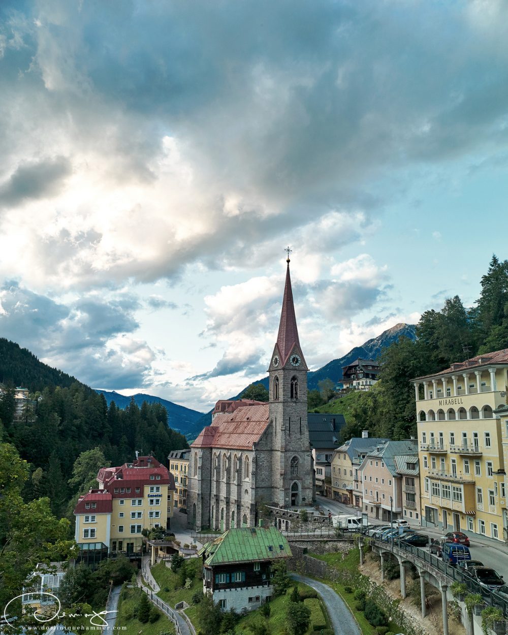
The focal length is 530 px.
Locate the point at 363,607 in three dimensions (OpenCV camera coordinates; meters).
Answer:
(6.98, 18.49, 33.75)

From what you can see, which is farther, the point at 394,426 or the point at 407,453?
the point at 394,426

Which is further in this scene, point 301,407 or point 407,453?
point 301,407

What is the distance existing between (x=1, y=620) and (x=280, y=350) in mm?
51342

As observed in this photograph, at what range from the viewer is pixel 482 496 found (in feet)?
129

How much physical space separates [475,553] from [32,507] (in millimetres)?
26975

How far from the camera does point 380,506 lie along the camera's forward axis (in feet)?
186

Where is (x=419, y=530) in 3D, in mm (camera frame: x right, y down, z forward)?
(13744, 17617, 43844)

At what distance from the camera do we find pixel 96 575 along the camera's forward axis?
54.6 metres

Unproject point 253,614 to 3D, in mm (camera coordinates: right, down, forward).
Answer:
(-19, 21992, 39188)

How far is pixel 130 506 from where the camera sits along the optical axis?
66.1m

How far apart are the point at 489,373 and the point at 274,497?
3216cm

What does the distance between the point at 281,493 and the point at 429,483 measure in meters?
20.4

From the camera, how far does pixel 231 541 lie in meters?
42.0

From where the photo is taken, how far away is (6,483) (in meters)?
20.3

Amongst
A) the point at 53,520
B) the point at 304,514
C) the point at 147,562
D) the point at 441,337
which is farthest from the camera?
the point at 441,337

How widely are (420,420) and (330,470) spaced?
29146 mm

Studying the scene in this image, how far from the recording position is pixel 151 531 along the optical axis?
2530 inches

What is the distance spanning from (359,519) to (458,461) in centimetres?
1099

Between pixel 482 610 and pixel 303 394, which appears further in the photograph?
pixel 303 394

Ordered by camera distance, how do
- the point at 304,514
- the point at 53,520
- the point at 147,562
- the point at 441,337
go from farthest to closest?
the point at 441,337
the point at 147,562
the point at 304,514
the point at 53,520

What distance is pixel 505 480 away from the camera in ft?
121

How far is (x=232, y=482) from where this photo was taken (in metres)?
69.2
